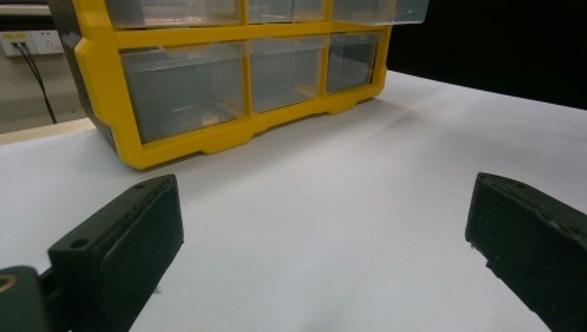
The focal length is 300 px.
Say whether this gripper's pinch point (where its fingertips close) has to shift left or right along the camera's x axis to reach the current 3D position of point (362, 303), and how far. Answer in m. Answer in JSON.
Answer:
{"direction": "right", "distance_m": 0.029}

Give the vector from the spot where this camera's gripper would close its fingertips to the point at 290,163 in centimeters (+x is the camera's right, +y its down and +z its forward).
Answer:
(-1.3, -1.0, 18.9)

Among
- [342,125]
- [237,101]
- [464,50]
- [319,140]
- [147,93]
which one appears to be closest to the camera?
[147,93]

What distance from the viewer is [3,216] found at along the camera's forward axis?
0.722ft

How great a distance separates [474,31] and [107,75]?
677 millimetres

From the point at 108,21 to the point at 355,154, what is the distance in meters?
0.24

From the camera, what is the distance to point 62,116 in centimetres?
108.1

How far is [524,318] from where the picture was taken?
0.537 feet

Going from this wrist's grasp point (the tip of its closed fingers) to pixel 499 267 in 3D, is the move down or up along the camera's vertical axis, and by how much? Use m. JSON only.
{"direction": "down", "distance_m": 0.020}

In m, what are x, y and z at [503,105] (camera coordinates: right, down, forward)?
(0.341, -0.098, 0.485)

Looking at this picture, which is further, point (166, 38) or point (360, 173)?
point (360, 173)

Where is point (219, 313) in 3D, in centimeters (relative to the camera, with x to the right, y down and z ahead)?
(-4.0, 7.9, 16.1)

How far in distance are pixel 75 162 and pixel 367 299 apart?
291 millimetres

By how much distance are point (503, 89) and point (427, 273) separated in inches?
23.24

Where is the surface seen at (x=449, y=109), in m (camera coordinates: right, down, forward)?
(0.239, -0.086, 0.459)

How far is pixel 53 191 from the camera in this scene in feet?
0.81

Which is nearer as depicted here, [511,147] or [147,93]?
[147,93]

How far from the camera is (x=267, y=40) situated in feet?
1.02

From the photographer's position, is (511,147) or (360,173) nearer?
(360,173)

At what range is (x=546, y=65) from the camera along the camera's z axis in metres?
0.55

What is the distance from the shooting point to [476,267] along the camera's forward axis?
7.62 inches

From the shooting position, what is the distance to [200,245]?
0.20m

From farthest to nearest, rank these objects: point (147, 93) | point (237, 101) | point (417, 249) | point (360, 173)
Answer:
point (237, 101) > point (360, 173) > point (147, 93) > point (417, 249)

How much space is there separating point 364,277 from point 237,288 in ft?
0.25

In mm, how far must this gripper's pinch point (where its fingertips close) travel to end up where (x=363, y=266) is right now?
103

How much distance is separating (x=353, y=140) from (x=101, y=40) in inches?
10.17

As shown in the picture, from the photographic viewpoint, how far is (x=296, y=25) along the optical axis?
330 millimetres
